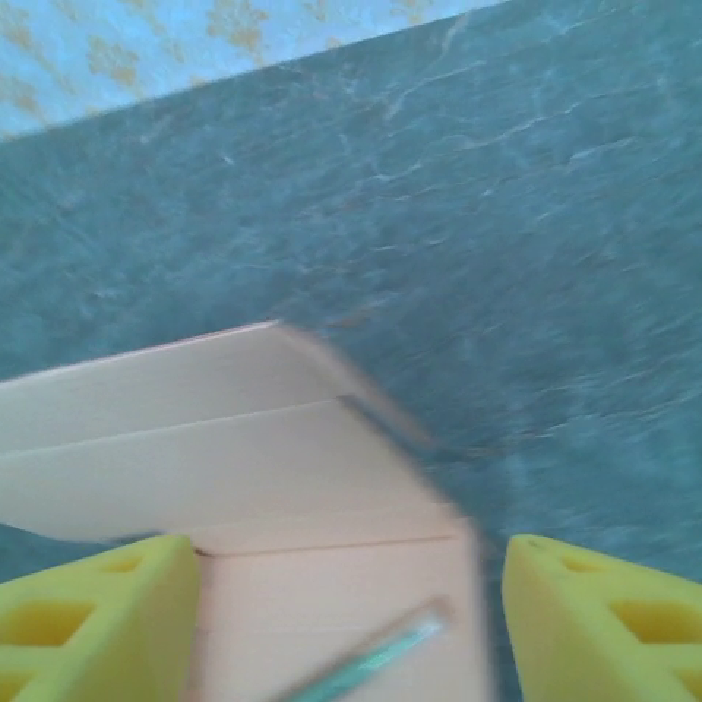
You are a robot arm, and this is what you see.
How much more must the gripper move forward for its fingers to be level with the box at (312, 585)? around 0.130 m
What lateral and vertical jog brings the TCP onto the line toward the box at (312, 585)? 0.018 m left, 0.154 m down
